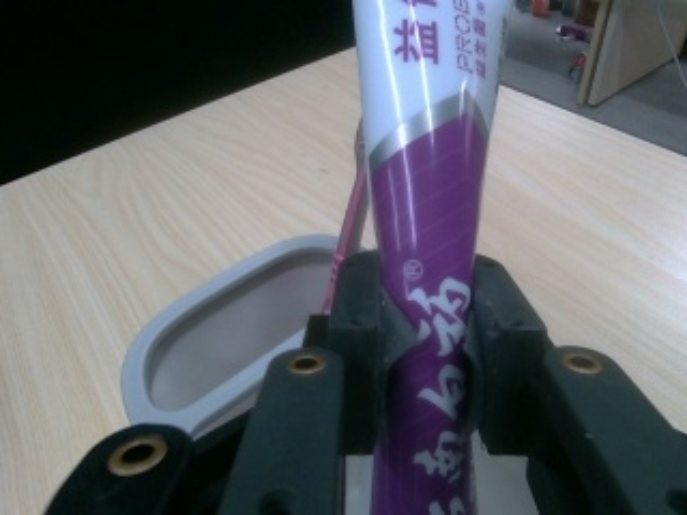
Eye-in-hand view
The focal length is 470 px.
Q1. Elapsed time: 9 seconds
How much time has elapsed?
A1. 9 seconds

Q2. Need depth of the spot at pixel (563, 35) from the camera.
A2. 71.4 inches.

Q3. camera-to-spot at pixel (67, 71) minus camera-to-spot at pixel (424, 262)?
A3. 15.4 inches.

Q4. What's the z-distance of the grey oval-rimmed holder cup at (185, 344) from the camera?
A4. 5.3 inches.

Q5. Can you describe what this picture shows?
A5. A dark gripper holds a purple-and-white tube with Chinese lettering above a light wooden table, with a grey oval-rimmed container behind it.

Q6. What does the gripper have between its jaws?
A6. A purple-and-white tube

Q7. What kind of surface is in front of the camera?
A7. A light wood-grain tabletop

